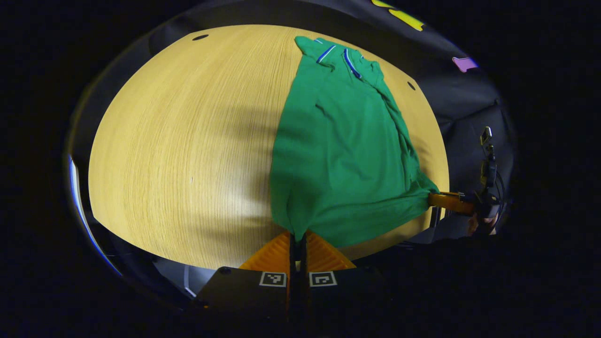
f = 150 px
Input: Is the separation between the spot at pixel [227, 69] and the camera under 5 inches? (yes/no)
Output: No
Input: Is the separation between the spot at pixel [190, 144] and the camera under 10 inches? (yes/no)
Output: Yes
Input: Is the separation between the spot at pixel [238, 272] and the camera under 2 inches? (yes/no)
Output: No
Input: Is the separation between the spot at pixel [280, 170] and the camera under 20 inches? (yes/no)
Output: Yes
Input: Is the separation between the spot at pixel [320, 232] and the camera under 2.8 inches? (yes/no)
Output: No
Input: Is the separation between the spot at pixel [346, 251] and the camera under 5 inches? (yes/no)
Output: No
